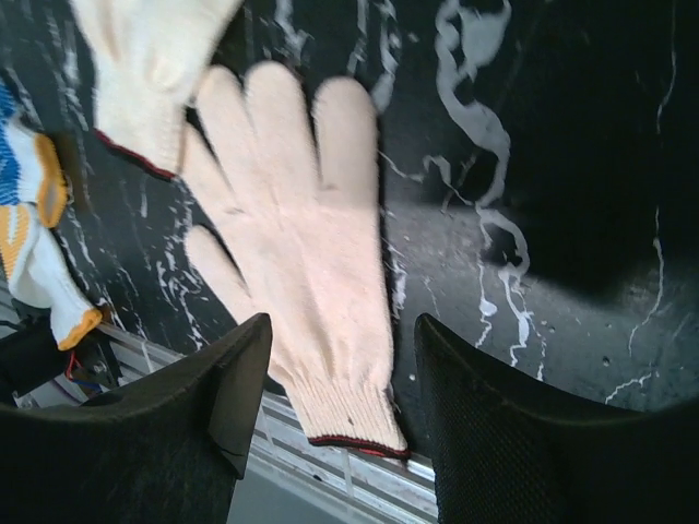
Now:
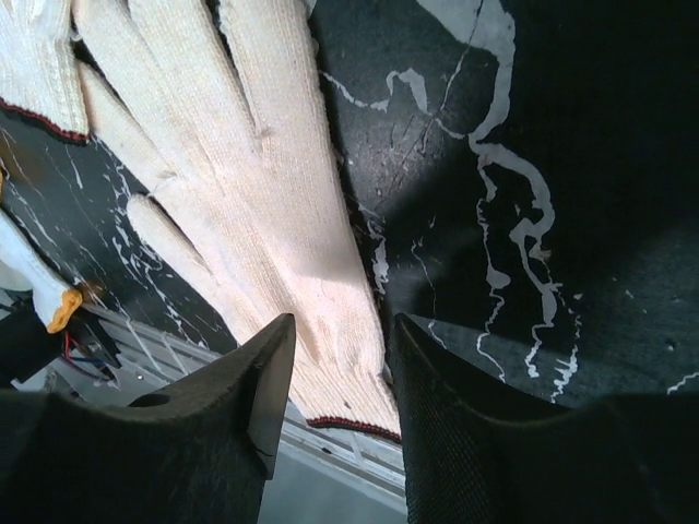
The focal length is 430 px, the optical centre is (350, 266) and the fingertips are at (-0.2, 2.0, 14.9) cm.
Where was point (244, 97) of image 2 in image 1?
[318, 161]
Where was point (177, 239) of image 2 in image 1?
[226, 265]
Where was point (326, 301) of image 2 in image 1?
[349, 323]
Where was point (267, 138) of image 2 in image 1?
[329, 191]
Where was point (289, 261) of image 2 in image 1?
[325, 287]
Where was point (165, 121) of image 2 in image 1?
[247, 171]
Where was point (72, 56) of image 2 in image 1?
[184, 117]
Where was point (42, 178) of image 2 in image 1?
[106, 206]
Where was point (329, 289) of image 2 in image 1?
[354, 311]
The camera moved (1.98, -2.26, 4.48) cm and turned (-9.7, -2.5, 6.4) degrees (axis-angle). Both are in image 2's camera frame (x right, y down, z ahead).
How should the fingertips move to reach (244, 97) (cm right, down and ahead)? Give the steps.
Same point in image 1: (318, 161)
Lens distortion: small
Corrected for the turn = (318, 161) rotated by (9.7, 2.5, -6.4) degrees = (319, 84)
Disparity in x = 319 - 244 = 75 px
Pixels from centre = 319 - 350 = -31 px
Depth = (focal length * move right - pixels from centre * move ahead) / disparity = (430 * 1.98 - (-31) * 4.48) / 75 = (851.4 - (-138.88)) / 75 = 990.28 / 75 = 13.2 cm
Right of the camera = (x - centre x) * depth / focal length = (244 - 350) * 13.2 / 430 = -3.3 cm
Down from the camera = (y - centre y) * depth / focal length = (97 - 266) * 13.2 / 430 = -5.2 cm
Offset = (right, down, depth) - fingertips = (-3.3, -5.2, 13.2) - (-0.2, 2.0, 14.9) = (-3.1, -7.2, -1.7) cm
Between the fingers? no
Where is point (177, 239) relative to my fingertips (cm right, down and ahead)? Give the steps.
Same point in image 1: (226, 265)
Lens distortion: small
Corrected for the turn = (226, 265) rotated by (9.7, 2.5, -6.4) degrees = (241, 205)
Disparity in x = 241 - 177 = 64 px
Pixels from centre = 241 - 350 = -109 px
Depth = (focal length * move right - pixels from centre * move ahead) / disparity = (430 * 1.98 - (-109) * 4.48) / 64 = (851.4 - (-488.32)) / 64 = 1339.72 / 64 = 20.9 cm
Right of the camera = (x - centre x) * depth / focal length = (177 - 350) * 20.9 / 430 = -8.4 cm
Down from the camera = (y - centre y) * depth / focal length = (239 - 266) * 20.9 / 430 = -1.3 cm
Offset = (right, down, depth) - fingertips = (-8.4, -1.3, 20.9) - (-0.2, 2.0, 14.9) = (-8.2, -3.3, 6.0) cm
Between the fingers? no
